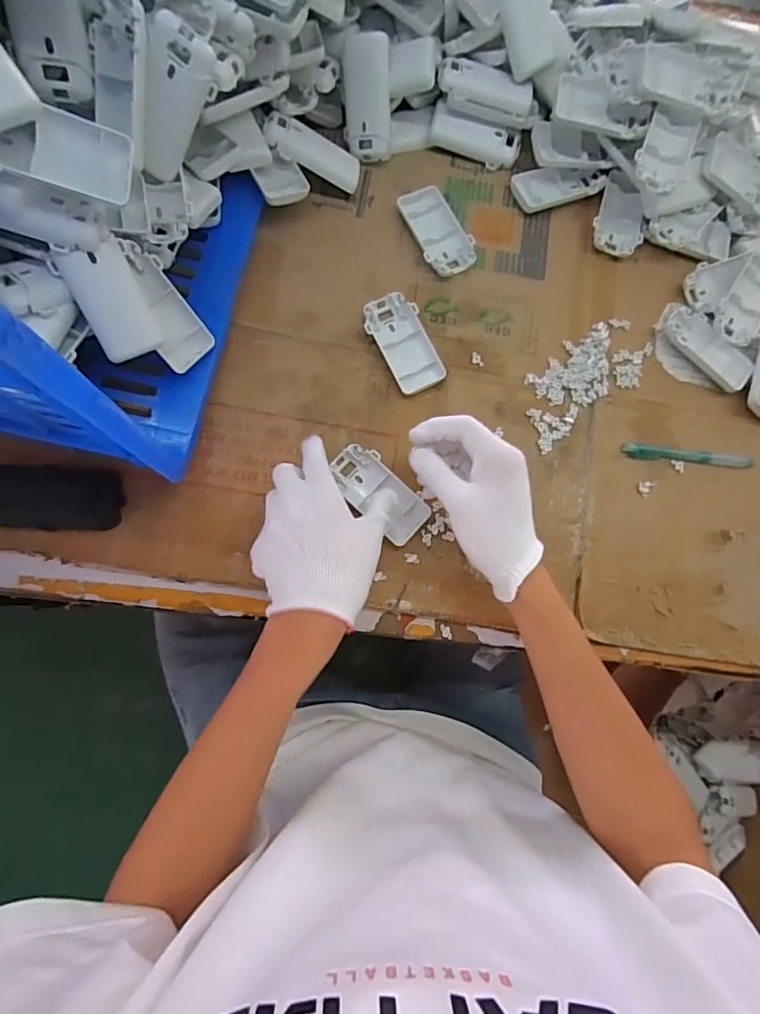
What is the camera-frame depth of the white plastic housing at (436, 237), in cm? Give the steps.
Opposite edges: (418, 189), (461, 273)
Physical span across the line of sight ≈ 9.4 cm
Apparent span = sqrt((461 - 418)^2 + (273 - 189)^2) = 94 px
Focal length ≈ 490 px
Distance = focal length * physical span / apparent span = 490 * 9.4 / 94 = 49.0 cm
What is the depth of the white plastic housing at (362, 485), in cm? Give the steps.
Opposite edges: (339, 453), (417, 532)
Physical span across the line of sight ≈ 9.9 cm
Apparent span = sqrt((417 - 339)^2 + (532 - 453)^2) = 111 px
Distance = focal length * physical span / apparent span = 490 * 9.9 / 111 = 43.7 cm
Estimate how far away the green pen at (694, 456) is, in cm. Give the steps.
Opposite edges: (620, 450), (753, 465)
Physical span across the line of sight ≈ 12.8 cm
Apparent span = sqrt((753 - 620)^2 + (465 - 450)^2) = 134 px
Distance = focal length * physical span / apparent span = 490 * 12.8 / 134 = 46.8 cm
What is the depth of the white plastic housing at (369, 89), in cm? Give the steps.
Opposite edges: (365, 31), (368, 162)
Physical span across the line of sight ≈ 12.6 cm
Apparent span = sqrt((368 - 365)^2 + (162 - 31)^2) = 131 px
Distance = focal length * physical span / apparent span = 490 * 12.6 / 131 = 47.1 cm
